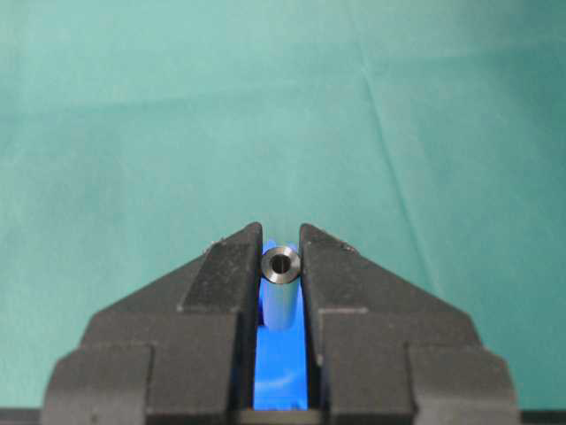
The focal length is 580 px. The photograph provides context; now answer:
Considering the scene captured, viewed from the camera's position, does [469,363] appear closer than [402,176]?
Yes

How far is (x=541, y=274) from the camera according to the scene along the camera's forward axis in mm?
281

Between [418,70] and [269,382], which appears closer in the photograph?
[269,382]

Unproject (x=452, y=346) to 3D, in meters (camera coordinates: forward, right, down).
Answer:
(0.084, 0.025, 0.018)

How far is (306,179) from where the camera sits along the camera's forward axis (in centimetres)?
31.3

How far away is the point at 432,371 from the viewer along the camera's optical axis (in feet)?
0.260

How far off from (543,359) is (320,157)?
151mm

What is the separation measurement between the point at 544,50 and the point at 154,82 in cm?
24.4

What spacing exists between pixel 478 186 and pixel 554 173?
43 mm

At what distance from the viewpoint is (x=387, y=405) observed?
7.7cm

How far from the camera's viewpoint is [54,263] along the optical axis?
0.289 m

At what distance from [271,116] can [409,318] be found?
25.7 cm

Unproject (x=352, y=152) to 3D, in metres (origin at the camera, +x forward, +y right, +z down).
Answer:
(0.322, 0.041, -0.038)

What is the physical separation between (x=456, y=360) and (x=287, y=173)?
0.239 m

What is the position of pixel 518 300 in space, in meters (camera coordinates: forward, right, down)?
(0.274, 0.114, 0.038)

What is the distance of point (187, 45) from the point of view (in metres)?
0.368

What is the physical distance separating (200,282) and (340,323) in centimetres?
3.0

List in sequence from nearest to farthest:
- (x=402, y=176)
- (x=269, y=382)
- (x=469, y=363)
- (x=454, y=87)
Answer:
(x=469, y=363)
(x=269, y=382)
(x=402, y=176)
(x=454, y=87)

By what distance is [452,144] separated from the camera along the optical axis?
1.061ft

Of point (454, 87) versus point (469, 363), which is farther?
point (454, 87)

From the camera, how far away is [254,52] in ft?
1.192

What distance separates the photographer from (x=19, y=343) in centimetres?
26.8

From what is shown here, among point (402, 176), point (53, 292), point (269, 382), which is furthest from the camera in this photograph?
point (402, 176)
